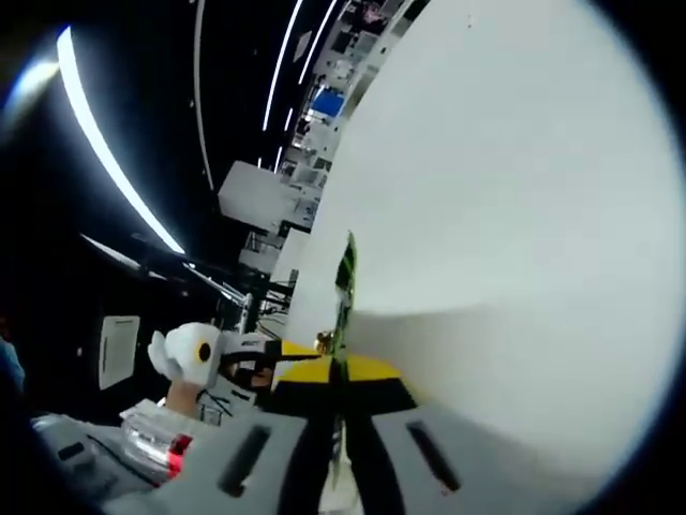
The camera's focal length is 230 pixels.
How much distance separates the camera from point (403, 366)? Give it in cm. Answer: 12.1 centimeters or so.
Does the gap between the lens and point (408, 248) exceed 7 centimeters? Answer: Yes
Where along the depth axis is point (248, 190), counting from the camera? Give it in cm. Answer: Roughly 442.7 centimeters.
Depth-wise, which is further back, point (256, 310) or point (532, 201)? Answer: It's point (256, 310).
Is it the case that point (309, 201) lies farther from the camera than point (342, 156)? Answer: Yes
Straight-line distance, point (342, 156) to point (248, 190)? Give it in cm. Answer: 442.1 centimeters
